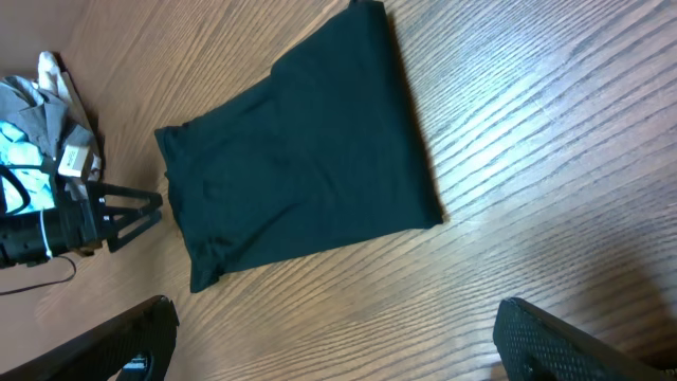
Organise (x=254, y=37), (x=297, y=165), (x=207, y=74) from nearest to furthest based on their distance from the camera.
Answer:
(x=297, y=165) → (x=254, y=37) → (x=207, y=74)

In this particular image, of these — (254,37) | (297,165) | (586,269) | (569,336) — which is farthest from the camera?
(254,37)

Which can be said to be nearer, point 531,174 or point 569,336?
point 569,336

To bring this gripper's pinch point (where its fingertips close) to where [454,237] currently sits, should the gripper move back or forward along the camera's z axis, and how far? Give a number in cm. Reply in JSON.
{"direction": "forward", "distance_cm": 18.6}

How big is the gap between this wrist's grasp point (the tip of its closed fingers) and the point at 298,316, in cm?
30.3

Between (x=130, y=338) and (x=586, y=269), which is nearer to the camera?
(x=130, y=338)

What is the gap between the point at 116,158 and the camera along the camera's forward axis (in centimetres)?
57.2

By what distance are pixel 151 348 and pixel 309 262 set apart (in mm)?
285

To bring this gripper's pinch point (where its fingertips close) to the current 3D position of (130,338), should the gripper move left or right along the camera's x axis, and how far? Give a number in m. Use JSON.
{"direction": "left", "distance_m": 0.045}

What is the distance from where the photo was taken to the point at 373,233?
30.8cm

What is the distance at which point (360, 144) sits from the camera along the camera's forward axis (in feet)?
0.990

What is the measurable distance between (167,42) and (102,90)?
0.203 meters

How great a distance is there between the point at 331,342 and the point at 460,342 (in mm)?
133

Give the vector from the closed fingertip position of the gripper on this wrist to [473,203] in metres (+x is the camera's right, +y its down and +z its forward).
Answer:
(0.110, -0.023, 0.177)

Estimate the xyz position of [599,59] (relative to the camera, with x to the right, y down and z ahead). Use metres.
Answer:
(0.174, -0.085, 0.224)

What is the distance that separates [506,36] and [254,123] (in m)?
0.250

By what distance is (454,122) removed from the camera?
27.6cm

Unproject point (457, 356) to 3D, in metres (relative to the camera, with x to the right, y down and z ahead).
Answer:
(0.102, 0.140, 0.285)

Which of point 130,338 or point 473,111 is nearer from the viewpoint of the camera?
point 130,338

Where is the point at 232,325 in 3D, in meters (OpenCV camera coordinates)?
(-0.132, 0.175, 0.438)

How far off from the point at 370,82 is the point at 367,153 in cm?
6.0

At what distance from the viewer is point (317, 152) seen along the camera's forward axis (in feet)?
1.081

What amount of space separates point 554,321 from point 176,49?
524mm

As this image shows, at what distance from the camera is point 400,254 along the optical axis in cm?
30.8

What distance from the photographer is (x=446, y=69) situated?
277mm

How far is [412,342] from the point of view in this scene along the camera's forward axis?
0.307 meters

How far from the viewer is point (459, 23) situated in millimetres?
269
